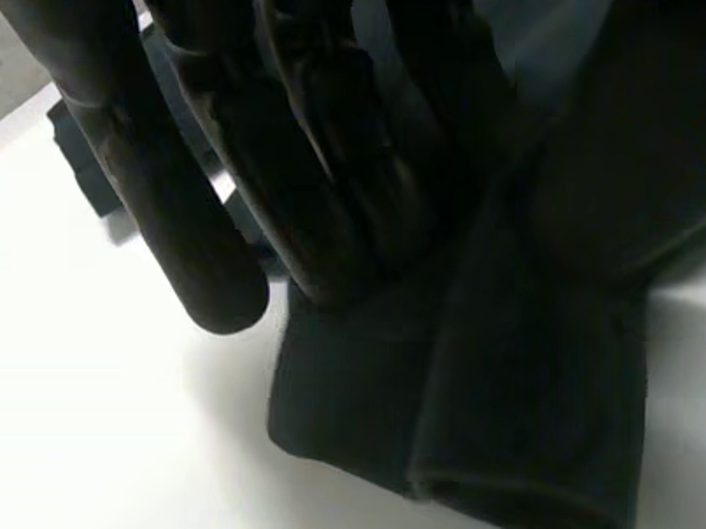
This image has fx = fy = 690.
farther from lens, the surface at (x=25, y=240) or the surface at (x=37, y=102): the surface at (x=37, y=102)
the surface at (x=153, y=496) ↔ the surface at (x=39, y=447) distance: 73 mm
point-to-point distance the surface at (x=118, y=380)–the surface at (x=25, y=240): 169 mm
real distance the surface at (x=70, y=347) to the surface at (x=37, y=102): 407 mm
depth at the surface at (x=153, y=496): 259 mm
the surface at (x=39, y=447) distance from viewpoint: 301 mm
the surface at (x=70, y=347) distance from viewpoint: 342 mm
